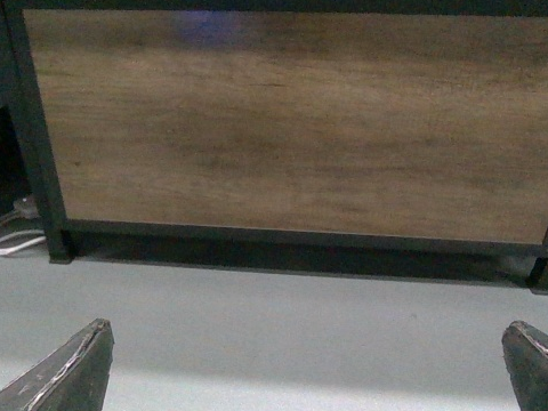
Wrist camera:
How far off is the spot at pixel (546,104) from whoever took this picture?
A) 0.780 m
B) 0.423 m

A)

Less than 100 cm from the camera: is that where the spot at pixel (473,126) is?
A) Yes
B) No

A)

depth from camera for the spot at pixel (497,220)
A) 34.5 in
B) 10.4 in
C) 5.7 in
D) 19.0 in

A)

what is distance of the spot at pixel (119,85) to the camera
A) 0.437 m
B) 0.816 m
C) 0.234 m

B)

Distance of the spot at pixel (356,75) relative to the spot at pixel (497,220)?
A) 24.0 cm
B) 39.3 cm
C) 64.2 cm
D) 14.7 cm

B)

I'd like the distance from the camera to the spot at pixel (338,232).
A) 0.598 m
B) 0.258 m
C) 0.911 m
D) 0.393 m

C)

